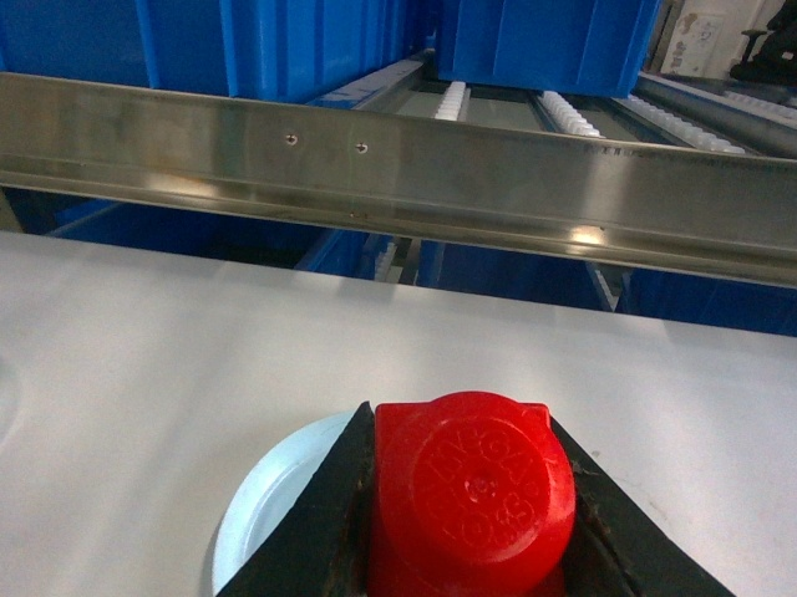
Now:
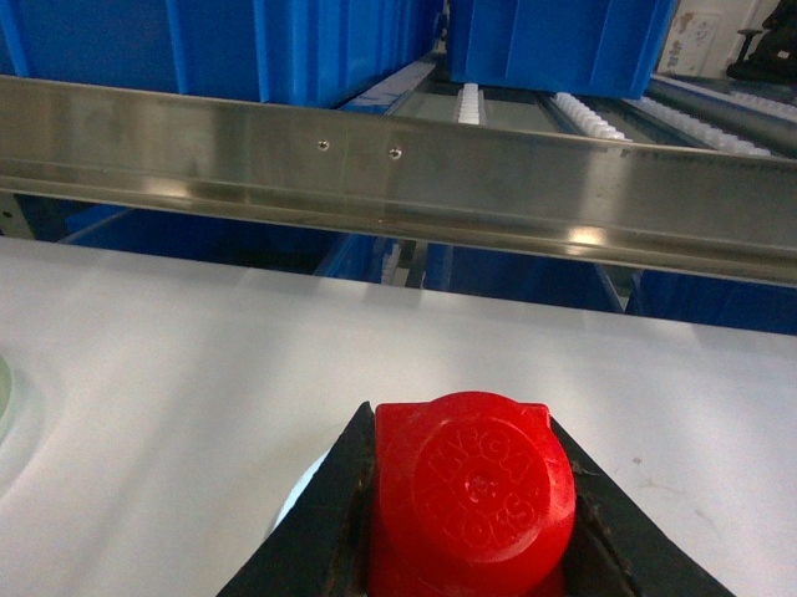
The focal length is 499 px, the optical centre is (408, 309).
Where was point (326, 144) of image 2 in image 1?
[295, 139]
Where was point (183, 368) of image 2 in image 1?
[155, 358]
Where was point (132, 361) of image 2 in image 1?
[106, 350]
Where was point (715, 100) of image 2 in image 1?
[703, 99]
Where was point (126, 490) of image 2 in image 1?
[91, 474]
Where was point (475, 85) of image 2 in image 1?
[462, 83]
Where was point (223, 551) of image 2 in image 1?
[181, 533]
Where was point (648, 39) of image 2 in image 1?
[634, 38]
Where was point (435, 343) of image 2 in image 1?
[405, 336]
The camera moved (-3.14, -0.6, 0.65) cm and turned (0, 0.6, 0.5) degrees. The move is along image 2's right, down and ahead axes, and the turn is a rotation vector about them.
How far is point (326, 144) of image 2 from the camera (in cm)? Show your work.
Same point in image 1: (295, 139)
Lens distortion: small
Corrected for the turn = (295, 139) rotated by (0, -0.6, -0.5) degrees = (288, 140)
Disparity in x = 288 - 326 = -38 px
Pixels from centre = 288 - 408 = -120 px
Depth = (focal length · move right - pixels from centre · move ahead) / disparity = (499 · (-3.14) - (-120) · 0.65) / (-38) = (-1566.86 - (-78)) / (-38) = -1488.86 / (-38) = 39.2 cm
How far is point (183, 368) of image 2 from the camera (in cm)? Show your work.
Same point in image 1: (155, 358)
Lens distortion: small
Corrected for the turn = (155, 358) rotated by (0, -0.6, -0.5) degrees = (149, 361)
Disparity in x = 149 - 183 = -34 px
Pixels from centre = 149 - 408 = -259 px
Depth = (focal length · move right - pixels from centre · move ahead) / disparity = (499 · (-3.14) - (-259) · 0.65) / (-34) = (-1566.86 - (-168.35)) / (-34) = -1398.51 / (-34) = 41.1 cm
